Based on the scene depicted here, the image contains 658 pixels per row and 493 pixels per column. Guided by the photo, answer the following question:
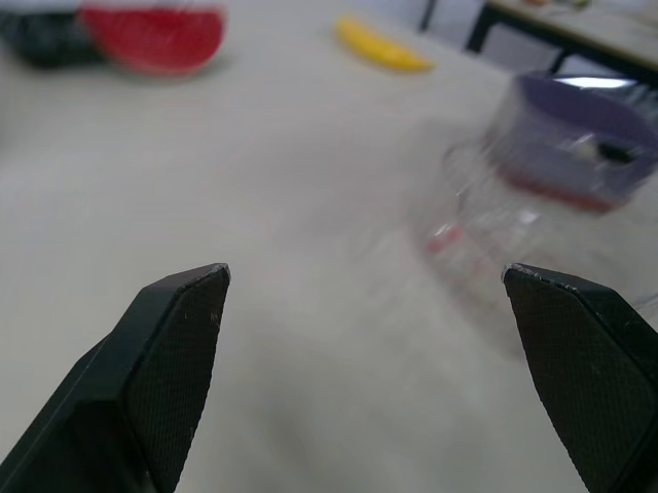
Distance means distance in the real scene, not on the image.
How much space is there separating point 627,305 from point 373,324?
0.581 ft

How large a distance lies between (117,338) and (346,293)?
197 millimetres

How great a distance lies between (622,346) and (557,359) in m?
0.02

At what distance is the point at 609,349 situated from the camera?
2.55 inches

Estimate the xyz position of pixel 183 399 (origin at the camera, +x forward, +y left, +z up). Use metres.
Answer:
(0.071, 0.026, -0.027)

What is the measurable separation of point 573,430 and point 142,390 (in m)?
0.07

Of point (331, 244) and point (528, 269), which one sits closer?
point (528, 269)

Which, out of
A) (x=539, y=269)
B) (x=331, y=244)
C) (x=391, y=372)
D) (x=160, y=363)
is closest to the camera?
(x=160, y=363)

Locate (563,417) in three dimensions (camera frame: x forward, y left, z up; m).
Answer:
(0.076, -0.044, -0.032)

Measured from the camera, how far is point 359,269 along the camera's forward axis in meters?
0.27

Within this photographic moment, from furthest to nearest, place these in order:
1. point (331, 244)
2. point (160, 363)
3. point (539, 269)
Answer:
point (331, 244) → point (539, 269) → point (160, 363)

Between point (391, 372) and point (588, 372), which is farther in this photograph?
point (391, 372)

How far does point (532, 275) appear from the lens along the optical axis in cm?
8.8

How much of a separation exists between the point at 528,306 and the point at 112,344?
8.2 cm

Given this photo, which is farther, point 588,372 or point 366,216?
point 366,216

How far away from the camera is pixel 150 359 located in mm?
61

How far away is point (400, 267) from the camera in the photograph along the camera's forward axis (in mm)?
282

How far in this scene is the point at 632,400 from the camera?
0.197ft

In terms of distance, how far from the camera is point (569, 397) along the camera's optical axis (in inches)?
2.93

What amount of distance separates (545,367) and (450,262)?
0.711 feet

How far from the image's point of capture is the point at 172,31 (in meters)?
0.41

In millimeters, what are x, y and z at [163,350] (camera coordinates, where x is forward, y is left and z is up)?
(64, 27, -17)

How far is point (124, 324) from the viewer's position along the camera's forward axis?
66mm
